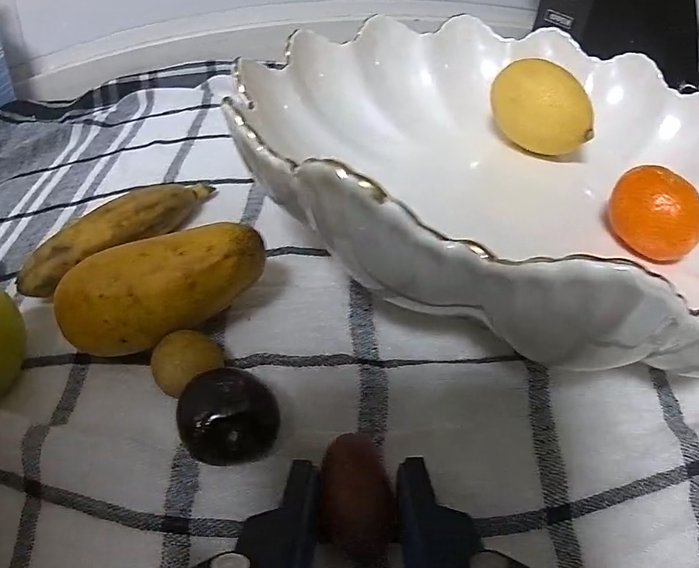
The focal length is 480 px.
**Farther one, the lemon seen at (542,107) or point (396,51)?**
Point (396,51)

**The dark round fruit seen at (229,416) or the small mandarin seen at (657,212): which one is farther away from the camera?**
The small mandarin

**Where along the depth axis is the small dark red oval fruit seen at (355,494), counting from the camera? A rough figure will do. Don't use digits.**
Eleven centimetres

